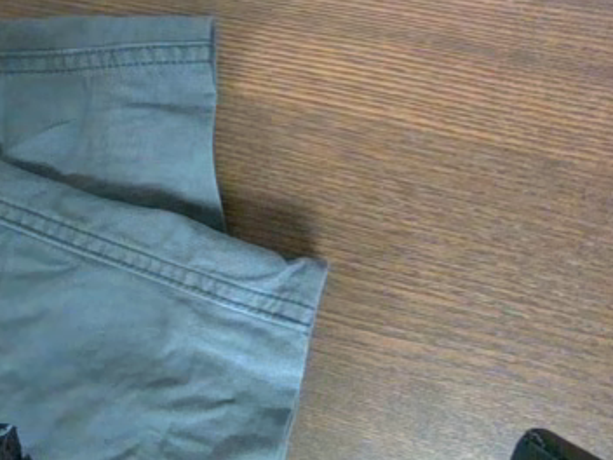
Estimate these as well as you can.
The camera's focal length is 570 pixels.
From where the picture was taken, the spot at pixel (162,417) is about 24.6 centimetres away.
In this image, the depth of the spot at pixel (131,161) is roughly 25.6 centimetres.
The range from the camera to the spot at pixel (403,298) is 25.0 centimetres.
The estimated distance from the spot at pixel (338,117) to the spot at pixel (403,298) is 8.5 centimetres.
Between the spot at pixel (131,161) and the spot at pixel (166,169), the distance is 1.7 centimetres.
The distance of the spot at pixel (335,75) from the spot at pixel (478,108) is about 6.5 centimetres.
The spot at pixel (335,75) has a depth from the camera of 25.8 centimetres.
